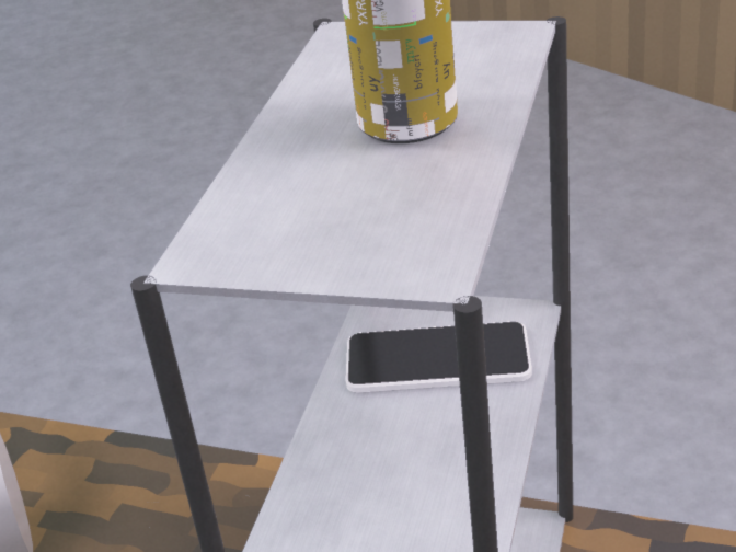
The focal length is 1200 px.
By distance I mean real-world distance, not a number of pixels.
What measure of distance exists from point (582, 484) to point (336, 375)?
4.966 ft

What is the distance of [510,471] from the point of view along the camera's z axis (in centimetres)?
87.8

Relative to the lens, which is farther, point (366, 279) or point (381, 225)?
point (381, 225)

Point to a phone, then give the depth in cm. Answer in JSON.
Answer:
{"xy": [432, 357], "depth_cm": 98.4}

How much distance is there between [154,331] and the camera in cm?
67.5

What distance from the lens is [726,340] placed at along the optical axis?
271.9 cm

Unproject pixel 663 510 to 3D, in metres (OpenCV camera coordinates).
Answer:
(0.567, 0.452, 2.318)

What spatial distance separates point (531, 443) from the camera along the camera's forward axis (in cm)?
90.1

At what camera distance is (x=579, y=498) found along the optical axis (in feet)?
7.76

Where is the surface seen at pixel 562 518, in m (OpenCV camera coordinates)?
(0.191, 0.239, 1.183)

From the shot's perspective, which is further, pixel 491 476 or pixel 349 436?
pixel 349 436

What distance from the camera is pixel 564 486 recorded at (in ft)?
3.80

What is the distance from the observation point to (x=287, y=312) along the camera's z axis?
298.5 cm

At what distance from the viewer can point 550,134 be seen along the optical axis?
3.105 ft

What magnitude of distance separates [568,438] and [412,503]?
1.000ft

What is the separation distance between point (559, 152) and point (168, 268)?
0.39 meters

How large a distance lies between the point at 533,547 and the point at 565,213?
357 millimetres

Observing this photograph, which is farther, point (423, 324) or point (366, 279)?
point (423, 324)
